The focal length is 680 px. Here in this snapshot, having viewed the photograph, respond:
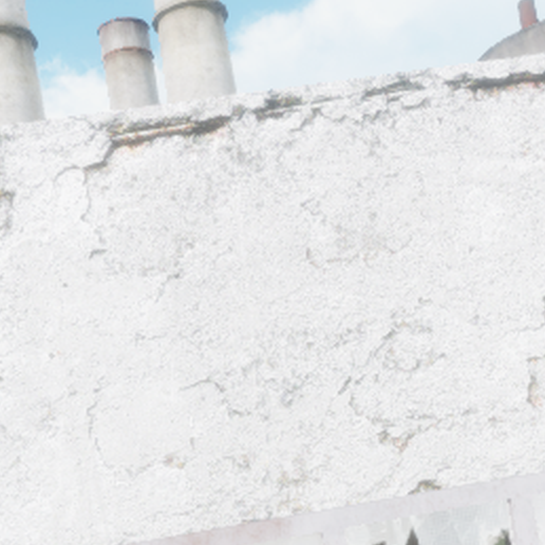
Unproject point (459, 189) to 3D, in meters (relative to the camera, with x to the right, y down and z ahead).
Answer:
(1.25, -0.54, 4.71)

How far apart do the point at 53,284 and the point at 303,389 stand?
5.80 ft

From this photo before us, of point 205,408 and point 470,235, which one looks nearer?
point 205,408

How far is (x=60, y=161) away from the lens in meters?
4.42

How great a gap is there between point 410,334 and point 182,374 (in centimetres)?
154

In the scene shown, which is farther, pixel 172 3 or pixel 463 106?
pixel 172 3

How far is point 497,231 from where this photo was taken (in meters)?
4.71

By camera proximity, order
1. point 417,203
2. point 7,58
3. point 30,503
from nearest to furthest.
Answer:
point 30,503, point 417,203, point 7,58

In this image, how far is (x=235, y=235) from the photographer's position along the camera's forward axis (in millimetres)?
4497

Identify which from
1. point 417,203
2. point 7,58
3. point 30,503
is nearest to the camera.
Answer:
point 30,503

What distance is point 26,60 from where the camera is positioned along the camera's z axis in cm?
2418

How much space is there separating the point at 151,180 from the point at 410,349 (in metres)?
2.05

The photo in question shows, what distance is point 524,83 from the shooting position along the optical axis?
485cm

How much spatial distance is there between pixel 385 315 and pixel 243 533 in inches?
67.7

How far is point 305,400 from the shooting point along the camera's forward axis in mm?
4420

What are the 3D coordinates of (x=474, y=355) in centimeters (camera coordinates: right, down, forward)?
(134, 58, 459)

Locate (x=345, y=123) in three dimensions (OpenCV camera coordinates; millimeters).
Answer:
(474, -971, 4673)

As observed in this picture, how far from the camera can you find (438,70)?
479cm

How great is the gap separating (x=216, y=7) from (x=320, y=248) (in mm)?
22575

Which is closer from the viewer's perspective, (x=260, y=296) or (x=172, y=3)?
(x=260, y=296)

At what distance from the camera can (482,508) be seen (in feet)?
57.4

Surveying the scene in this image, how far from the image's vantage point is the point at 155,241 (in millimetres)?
4429

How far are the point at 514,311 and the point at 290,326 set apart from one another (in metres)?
1.53
